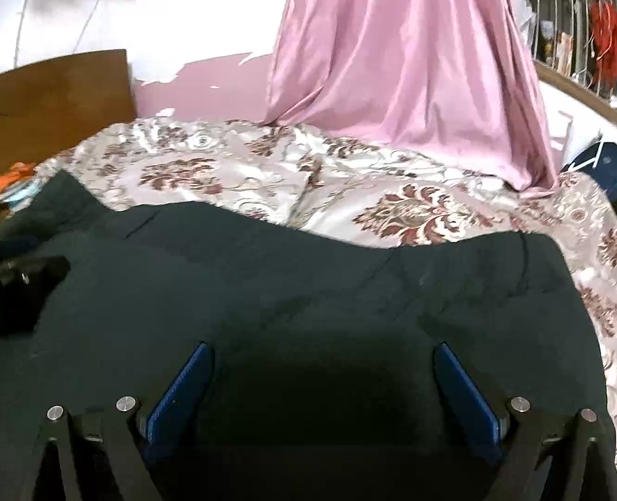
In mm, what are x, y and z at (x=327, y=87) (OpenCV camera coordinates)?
(62, -610, 942)

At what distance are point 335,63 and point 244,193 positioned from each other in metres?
0.75

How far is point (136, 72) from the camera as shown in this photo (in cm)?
112.7

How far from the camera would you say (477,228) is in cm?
32.5

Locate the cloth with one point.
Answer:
(300,286)

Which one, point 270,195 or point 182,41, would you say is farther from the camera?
point 182,41

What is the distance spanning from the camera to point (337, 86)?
91.3 cm

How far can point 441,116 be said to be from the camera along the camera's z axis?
33.18 inches

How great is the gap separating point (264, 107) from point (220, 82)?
0.27m

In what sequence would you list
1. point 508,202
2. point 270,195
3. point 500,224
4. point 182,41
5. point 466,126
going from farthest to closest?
1. point 182,41
2. point 466,126
3. point 508,202
4. point 270,195
5. point 500,224

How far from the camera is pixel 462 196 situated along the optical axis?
40.1cm

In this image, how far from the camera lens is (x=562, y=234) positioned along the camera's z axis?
0.56 meters

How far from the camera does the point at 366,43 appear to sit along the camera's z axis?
794 millimetres

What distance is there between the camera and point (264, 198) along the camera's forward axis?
18.66 inches

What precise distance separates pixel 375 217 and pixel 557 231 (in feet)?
2.05

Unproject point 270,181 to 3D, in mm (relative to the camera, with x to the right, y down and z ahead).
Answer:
(-69, -125, 509)

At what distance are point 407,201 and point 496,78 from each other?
78.4 cm

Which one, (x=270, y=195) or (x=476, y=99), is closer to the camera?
(x=270, y=195)
